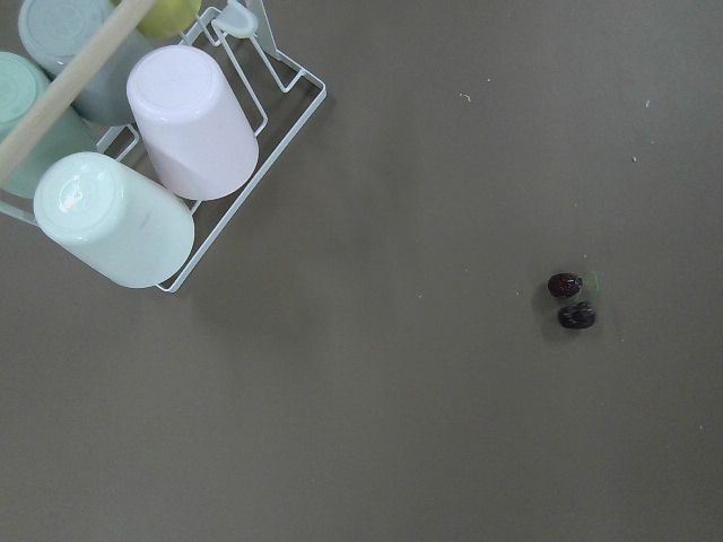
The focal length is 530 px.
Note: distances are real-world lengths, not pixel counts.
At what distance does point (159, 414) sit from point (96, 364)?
69 millimetres

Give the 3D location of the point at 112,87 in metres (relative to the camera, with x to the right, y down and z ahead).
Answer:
(-0.164, -0.123, 0.345)

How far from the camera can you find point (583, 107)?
0.476 meters

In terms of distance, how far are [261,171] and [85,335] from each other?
0.674 feet

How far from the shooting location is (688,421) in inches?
17.37

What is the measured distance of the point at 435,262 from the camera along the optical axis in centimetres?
45.7

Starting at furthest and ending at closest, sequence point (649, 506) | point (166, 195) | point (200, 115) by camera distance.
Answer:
point (649, 506) → point (166, 195) → point (200, 115)

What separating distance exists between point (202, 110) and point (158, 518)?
0.327 metres

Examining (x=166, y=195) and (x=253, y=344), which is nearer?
(x=166, y=195)

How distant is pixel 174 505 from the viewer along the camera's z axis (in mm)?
429

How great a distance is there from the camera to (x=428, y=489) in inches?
17.02

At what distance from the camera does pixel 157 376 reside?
442 millimetres

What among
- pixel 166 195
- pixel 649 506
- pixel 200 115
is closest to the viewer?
pixel 200 115

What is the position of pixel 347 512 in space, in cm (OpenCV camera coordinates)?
(-1.2, 19.5, 43.0)

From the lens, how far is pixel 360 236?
45.9cm

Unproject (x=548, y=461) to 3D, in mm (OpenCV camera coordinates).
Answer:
(155, 156, 436)

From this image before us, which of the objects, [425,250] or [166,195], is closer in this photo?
[166,195]

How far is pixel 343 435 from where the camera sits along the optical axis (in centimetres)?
43.7

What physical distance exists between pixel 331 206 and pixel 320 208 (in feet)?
0.033

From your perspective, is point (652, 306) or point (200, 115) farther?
point (652, 306)

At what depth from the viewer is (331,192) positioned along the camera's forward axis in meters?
0.464

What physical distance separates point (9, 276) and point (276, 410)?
0.847 feet

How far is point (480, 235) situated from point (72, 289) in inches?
13.98
